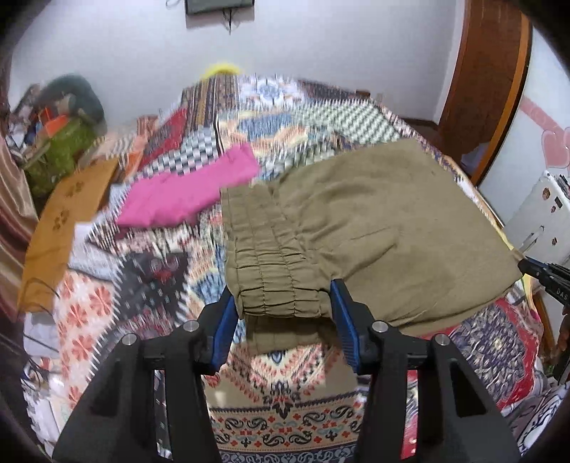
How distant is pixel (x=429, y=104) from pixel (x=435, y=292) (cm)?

About 243.5 cm

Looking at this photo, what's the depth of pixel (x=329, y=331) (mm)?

About 138 mm

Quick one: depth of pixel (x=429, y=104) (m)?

About 1.639 m

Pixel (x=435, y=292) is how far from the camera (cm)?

About 14.0 cm

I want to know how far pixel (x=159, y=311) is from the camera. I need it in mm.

About 205 mm

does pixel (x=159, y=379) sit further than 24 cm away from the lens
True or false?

False

